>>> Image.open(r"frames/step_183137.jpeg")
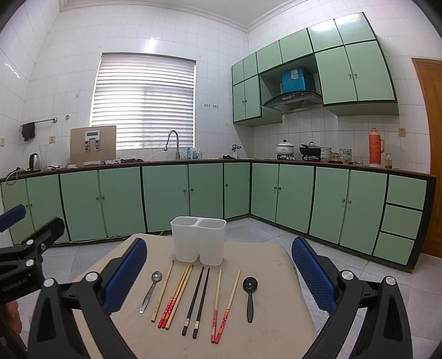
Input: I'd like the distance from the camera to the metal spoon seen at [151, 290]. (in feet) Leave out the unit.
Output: 1.1
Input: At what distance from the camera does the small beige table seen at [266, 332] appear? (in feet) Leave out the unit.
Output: 0.7
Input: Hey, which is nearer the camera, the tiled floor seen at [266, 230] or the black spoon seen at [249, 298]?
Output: black spoon
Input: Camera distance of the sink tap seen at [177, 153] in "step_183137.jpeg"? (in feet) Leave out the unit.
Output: 7.2
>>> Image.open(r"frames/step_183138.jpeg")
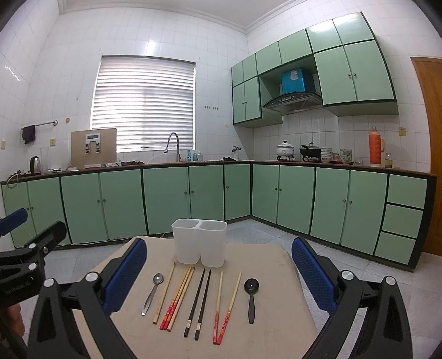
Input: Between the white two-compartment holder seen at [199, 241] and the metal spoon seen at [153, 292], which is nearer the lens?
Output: metal spoon
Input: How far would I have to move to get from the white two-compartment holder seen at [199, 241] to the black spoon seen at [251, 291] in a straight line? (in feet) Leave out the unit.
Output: 0.6
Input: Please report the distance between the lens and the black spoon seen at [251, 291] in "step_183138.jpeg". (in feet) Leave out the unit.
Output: 1.1
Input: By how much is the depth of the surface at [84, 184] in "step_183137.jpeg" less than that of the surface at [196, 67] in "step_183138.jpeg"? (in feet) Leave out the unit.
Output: 3.4
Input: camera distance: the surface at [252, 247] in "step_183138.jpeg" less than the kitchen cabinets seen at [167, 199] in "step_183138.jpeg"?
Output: Yes
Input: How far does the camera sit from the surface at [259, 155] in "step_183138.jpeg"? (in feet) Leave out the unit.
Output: 9.6
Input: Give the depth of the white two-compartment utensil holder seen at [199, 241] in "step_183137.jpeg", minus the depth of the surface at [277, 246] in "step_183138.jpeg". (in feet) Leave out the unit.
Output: -0.4
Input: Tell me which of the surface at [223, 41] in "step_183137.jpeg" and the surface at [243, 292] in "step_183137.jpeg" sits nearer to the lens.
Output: surface at [243, 292] in "step_183137.jpeg"
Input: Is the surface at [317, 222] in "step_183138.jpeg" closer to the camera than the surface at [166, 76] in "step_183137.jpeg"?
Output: Yes
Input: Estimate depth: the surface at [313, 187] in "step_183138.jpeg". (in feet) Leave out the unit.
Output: 5.1
